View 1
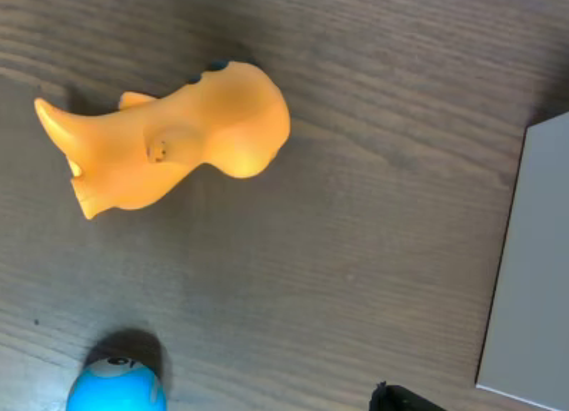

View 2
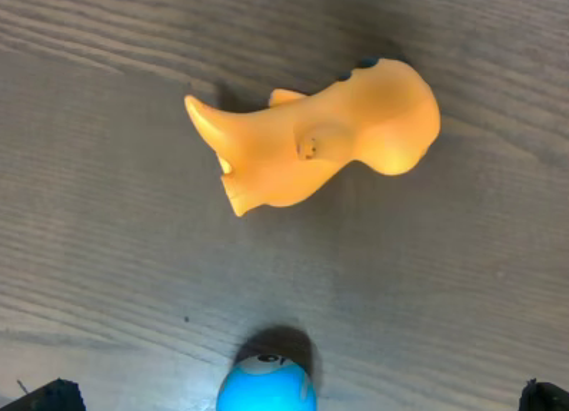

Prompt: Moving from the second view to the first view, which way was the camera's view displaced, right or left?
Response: right

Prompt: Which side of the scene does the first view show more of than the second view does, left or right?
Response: right

